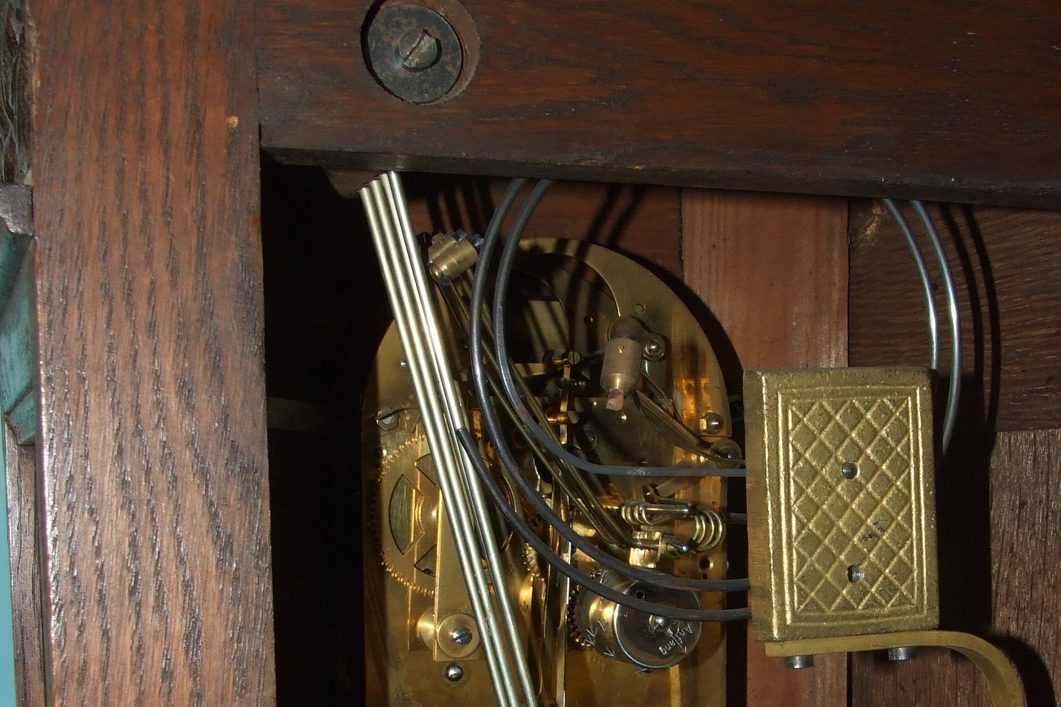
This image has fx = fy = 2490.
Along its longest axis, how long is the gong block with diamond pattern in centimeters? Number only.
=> 6.8
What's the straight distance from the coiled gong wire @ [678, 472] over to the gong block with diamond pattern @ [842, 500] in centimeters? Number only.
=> 5.5
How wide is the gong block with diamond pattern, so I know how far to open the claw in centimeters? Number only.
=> 4.7
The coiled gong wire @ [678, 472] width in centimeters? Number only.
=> 14.0
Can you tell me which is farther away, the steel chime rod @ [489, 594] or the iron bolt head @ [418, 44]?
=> steel chime rod
